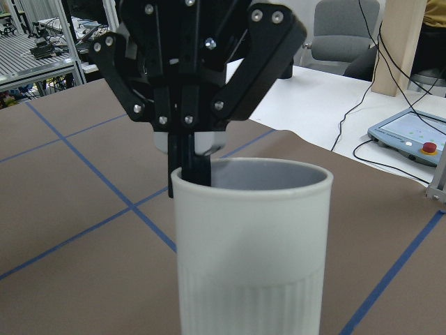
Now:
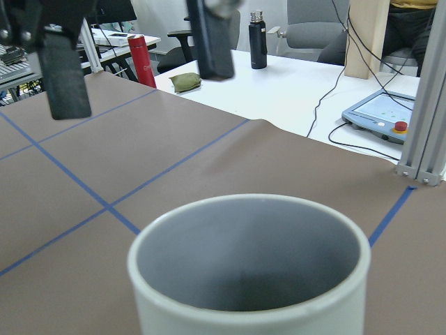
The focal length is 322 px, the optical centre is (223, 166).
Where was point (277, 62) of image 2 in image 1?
[302, 73]
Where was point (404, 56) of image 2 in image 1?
[433, 76]
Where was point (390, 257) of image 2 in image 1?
[418, 282]
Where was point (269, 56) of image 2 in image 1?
[294, 67]
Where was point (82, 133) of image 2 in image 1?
[109, 131]
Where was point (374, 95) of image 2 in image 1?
[402, 113]
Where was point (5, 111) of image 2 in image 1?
[34, 104]
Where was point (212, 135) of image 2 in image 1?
[237, 143]
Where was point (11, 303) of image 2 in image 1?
[34, 295]
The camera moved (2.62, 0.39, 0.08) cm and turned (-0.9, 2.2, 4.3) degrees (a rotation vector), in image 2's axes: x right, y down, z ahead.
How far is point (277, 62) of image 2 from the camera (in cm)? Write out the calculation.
Same point in image 1: (302, 73)
Lens distortion: small
Without the rotation = (302, 73) rotated by (0.9, -2.2, -4.3) degrees = (282, 63)
Shift in x = 282 - 277 = 5 px, too small to triangulate
Estimated depth: about 144.0 cm
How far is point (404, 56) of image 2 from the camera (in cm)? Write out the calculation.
Same point in image 1: (433, 76)
Lens distortion: small
Without the rotation = (433, 76) rotated by (0.9, -2.2, -4.3) degrees = (409, 58)
Shift in x = 409 - 404 = 5 px, too small to triangulate
Estimated depth: about 139.7 cm
